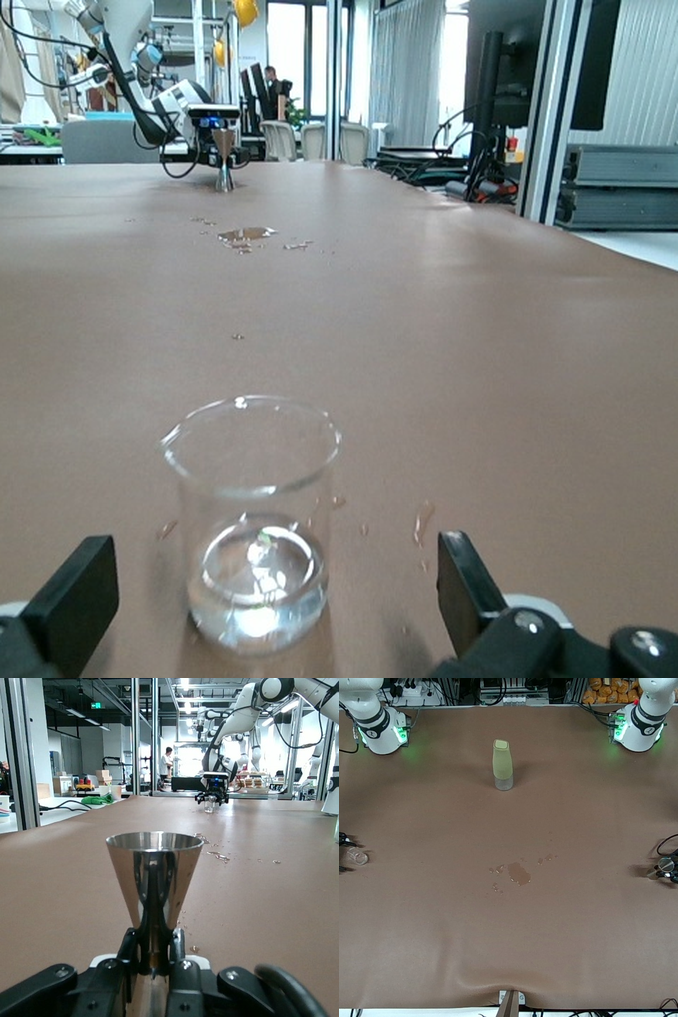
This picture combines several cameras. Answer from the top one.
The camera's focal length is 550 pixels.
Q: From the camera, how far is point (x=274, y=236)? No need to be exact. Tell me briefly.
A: Approximately 27 inches.
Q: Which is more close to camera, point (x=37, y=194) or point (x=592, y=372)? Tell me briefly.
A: It's point (x=592, y=372).
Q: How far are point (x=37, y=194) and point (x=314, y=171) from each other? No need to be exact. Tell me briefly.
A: 29 inches or so.
